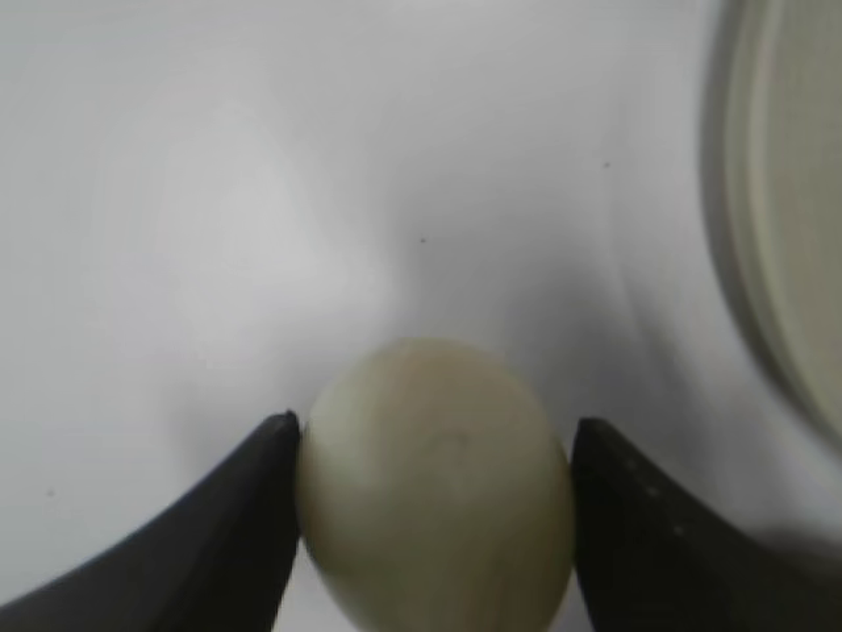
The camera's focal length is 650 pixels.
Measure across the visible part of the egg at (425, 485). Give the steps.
Actual span ≈ 4.4 cm
Endpoints: (296, 485), (570, 485)
Span in pixels = 570 - 296 = 274 px
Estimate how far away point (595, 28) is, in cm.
16.2
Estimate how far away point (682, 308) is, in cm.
17.6
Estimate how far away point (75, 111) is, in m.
0.154
